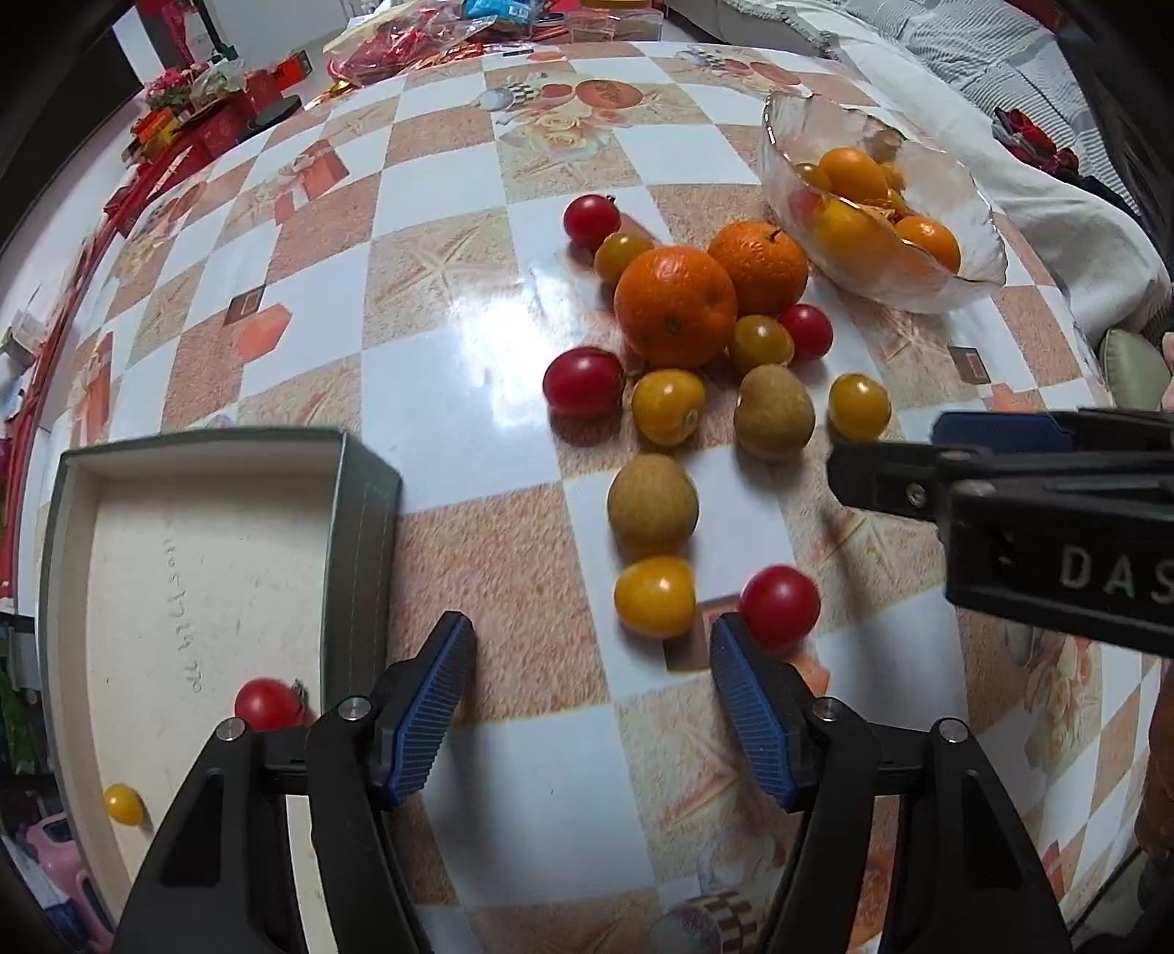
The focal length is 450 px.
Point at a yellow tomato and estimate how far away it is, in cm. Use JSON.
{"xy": [654, 594], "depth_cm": 10.9}
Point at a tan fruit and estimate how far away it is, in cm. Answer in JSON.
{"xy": [772, 415], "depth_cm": 11.8}
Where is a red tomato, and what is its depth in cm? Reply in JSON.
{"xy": [780, 601], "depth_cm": 10.9}
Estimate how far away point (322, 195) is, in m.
0.179
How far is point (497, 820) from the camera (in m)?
0.108
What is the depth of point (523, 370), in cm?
14.5
